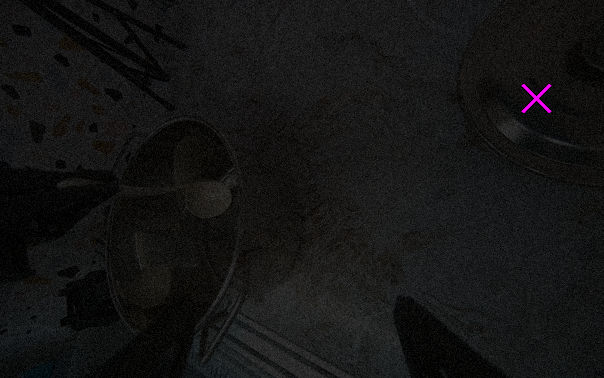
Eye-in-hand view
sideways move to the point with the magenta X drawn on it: Right by 28 centimeters.
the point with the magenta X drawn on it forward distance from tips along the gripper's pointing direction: 21 centimeters.
